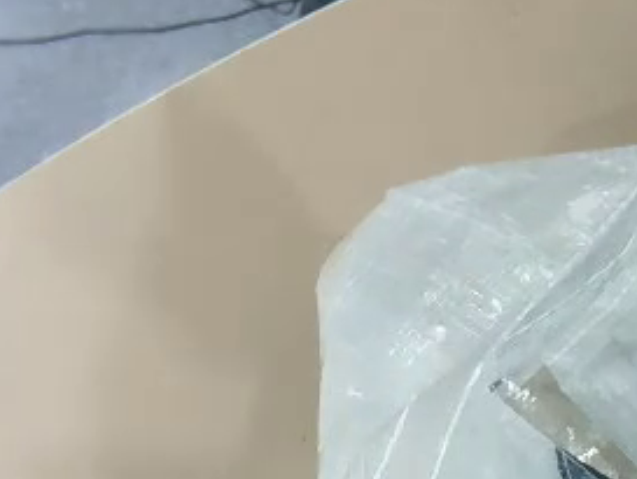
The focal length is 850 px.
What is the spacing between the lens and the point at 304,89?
39.6 cm

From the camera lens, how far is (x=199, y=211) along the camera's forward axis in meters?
0.380

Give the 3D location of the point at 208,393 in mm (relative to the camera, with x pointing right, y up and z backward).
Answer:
(-48, -65, -358)

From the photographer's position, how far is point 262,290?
37.0cm

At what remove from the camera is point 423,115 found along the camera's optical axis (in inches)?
15.42

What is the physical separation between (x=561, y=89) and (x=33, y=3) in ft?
4.205

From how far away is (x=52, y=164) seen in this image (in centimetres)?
38.9

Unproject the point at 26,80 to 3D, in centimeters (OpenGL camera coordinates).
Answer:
(-50.7, 28.3, -140.2)

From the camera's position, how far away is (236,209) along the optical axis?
0.381 metres

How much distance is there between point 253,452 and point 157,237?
0.105 metres

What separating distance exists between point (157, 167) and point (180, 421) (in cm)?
11.6

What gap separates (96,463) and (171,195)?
4.86 inches

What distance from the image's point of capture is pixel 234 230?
37.8 centimetres

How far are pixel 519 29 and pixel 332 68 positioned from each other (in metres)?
0.095

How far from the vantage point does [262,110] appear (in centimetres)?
39.3

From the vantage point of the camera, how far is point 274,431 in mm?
353

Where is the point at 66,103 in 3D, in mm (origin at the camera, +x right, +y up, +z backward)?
(-426, 235, -1385)
